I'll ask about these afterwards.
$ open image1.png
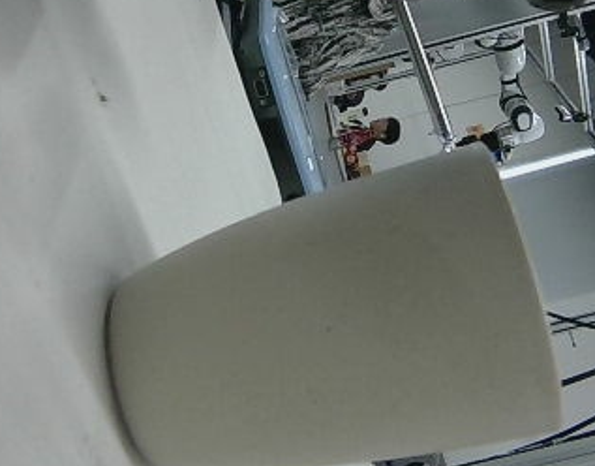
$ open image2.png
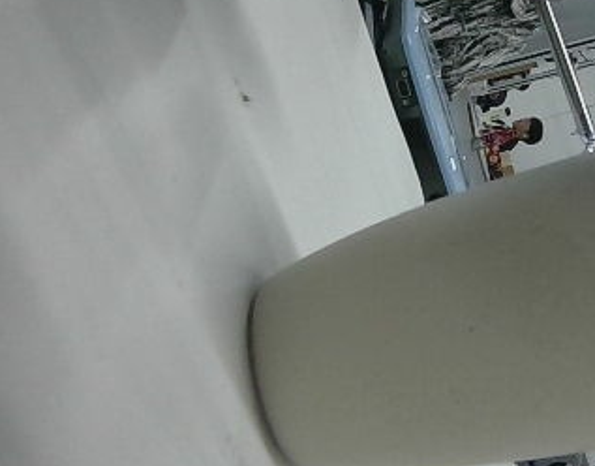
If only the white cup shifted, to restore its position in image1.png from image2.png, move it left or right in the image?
left
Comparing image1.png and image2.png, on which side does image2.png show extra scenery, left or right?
left
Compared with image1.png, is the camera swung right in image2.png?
no
